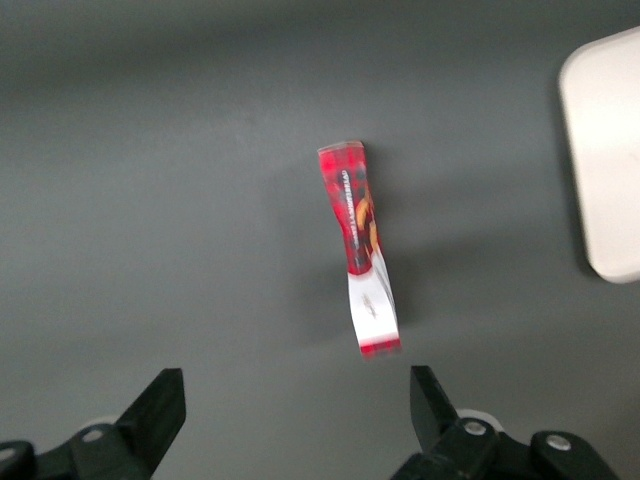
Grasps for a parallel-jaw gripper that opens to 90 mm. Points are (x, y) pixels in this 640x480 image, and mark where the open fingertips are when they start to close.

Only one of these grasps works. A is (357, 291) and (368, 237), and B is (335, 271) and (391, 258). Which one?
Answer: B

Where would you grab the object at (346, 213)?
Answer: [[334, 254], [386, 244]]

